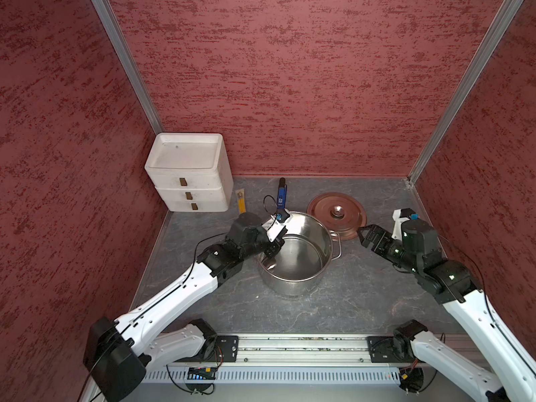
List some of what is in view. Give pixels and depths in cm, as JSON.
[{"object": "stainless steel pot lid", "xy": [343, 213], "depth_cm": 106.9}, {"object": "white vented cable duct", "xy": [166, 374], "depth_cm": 71.0}, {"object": "white three-drawer box", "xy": [189, 172], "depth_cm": 91.4}, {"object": "aluminium base rail", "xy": [255, 350], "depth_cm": 76.7}, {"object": "blue black stapler", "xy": [282, 187], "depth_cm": 113.6}]
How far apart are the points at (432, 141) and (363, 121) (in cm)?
33.2
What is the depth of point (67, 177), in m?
0.621
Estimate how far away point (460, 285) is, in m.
0.465
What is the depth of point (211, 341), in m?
0.662
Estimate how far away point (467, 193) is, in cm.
90.1
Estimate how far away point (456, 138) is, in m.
0.965
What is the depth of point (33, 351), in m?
0.540
